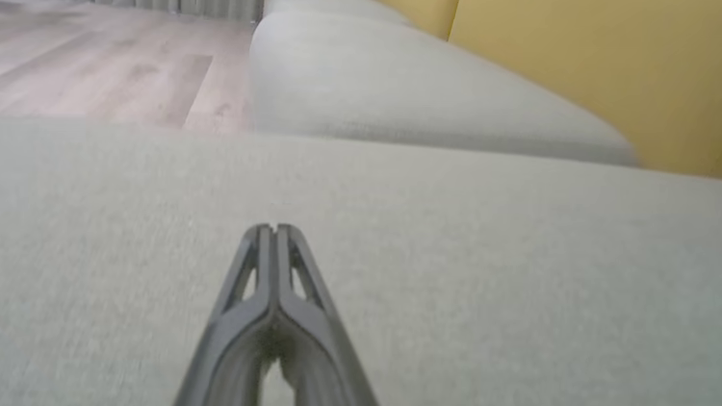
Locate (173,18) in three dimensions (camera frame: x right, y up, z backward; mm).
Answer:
(-1297, 1296, -3092)

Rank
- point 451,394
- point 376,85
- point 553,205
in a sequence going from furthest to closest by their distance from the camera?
point 376,85 > point 553,205 > point 451,394

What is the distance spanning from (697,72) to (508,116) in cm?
29.5

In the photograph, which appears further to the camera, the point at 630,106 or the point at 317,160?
the point at 630,106

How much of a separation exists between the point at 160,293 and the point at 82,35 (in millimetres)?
2616

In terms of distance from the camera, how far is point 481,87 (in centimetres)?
87.5

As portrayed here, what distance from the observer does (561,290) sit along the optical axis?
0.290 m

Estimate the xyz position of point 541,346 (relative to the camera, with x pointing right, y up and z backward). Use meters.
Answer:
(0.085, -0.070, -0.246)

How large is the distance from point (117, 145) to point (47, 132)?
0.237 feet

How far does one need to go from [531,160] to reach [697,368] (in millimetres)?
293

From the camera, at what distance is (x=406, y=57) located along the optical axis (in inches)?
38.89

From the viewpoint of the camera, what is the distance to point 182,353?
191 millimetres

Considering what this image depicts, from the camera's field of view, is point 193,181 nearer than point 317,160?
Yes

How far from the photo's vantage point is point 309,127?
27.22 inches

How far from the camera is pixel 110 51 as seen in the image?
2.024 m

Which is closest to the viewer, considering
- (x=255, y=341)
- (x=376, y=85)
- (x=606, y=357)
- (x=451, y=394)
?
(x=255, y=341)

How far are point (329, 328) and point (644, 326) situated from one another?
26.0 cm

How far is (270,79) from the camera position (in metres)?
0.996

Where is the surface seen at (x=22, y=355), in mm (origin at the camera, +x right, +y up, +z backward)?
(-138, -63, -170)

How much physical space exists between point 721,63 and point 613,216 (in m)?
0.540

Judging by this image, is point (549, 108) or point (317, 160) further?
point (549, 108)

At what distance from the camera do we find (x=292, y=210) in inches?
12.10

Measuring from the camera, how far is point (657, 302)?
0.301 metres
